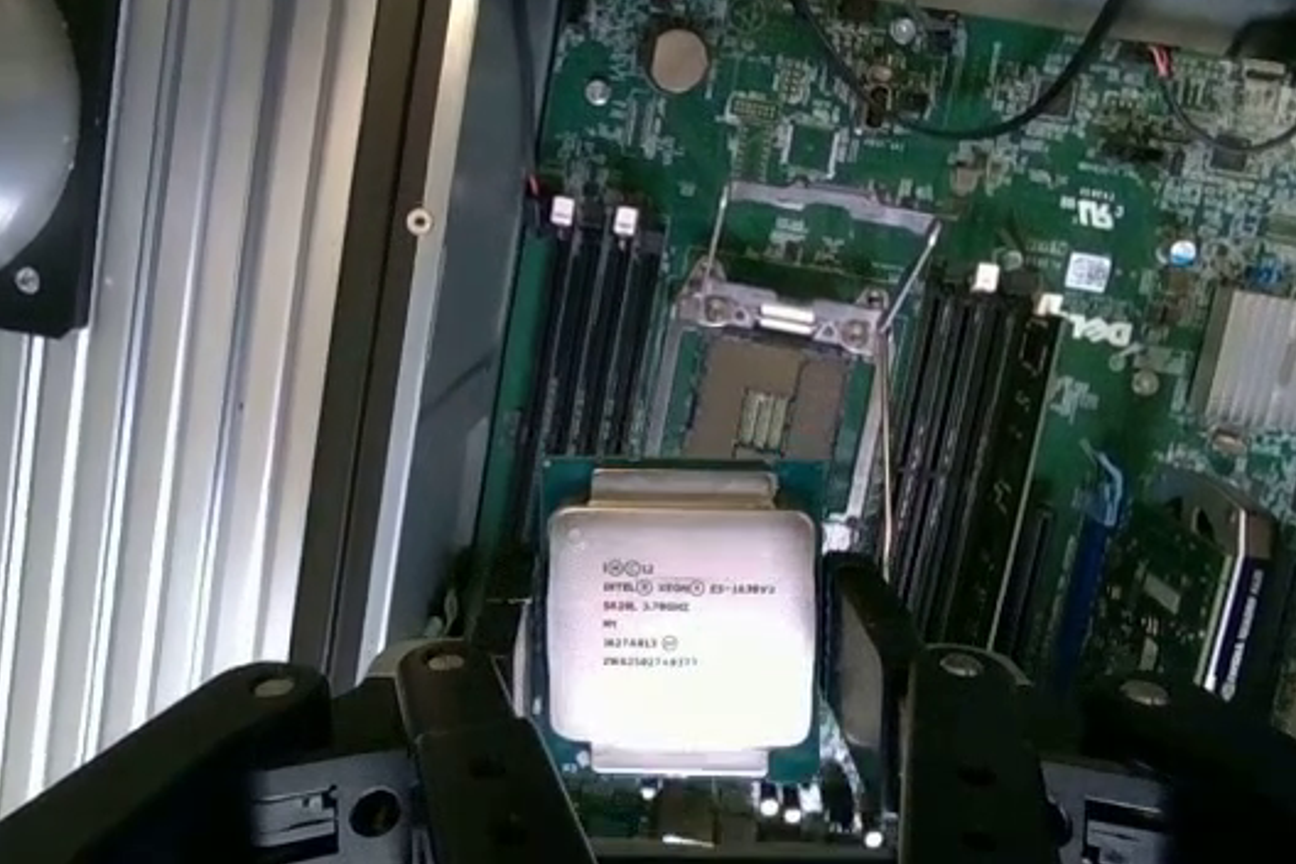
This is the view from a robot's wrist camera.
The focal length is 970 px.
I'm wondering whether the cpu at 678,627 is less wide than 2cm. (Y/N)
N
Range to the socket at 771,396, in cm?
32.2cm
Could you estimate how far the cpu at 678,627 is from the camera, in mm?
138mm
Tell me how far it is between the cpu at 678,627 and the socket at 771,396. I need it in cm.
19.1cm
